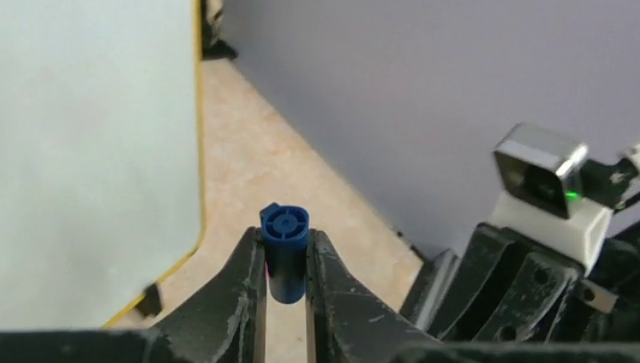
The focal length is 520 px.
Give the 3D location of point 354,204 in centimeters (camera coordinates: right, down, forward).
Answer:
(5.0, 3.4, 78.0)

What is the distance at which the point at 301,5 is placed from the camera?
79.5 centimetres

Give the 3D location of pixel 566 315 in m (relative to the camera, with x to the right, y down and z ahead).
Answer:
(0.126, 0.068, 0.274)

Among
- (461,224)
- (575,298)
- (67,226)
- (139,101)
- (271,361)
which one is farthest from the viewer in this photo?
(461,224)

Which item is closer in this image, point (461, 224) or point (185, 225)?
point (185, 225)

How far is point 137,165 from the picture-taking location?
0.398 m

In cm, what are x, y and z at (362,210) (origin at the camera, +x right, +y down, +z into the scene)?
(6.1, 4.4, 78.3)

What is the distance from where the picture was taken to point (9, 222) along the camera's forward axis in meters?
0.300

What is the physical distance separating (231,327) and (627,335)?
0.283 metres

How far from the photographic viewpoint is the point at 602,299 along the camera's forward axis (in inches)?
10.60

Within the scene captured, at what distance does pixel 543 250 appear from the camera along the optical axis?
275 mm

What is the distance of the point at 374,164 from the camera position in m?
0.851

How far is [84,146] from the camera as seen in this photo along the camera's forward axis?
34.2 cm

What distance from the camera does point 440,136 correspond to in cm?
78.6

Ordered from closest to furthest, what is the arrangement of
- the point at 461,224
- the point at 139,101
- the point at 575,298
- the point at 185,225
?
1. the point at 575,298
2. the point at 139,101
3. the point at 185,225
4. the point at 461,224

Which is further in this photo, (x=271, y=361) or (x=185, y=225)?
(x=271, y=361)

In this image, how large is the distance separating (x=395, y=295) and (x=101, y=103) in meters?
0.491

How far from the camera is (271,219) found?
0.432 feet

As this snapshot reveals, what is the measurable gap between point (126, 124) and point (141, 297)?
0.523 feet

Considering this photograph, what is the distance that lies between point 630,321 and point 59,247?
35.2cm

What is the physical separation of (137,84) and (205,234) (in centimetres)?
23.3

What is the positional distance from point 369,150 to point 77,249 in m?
0.556

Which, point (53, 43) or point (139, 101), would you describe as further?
point (139, 101)
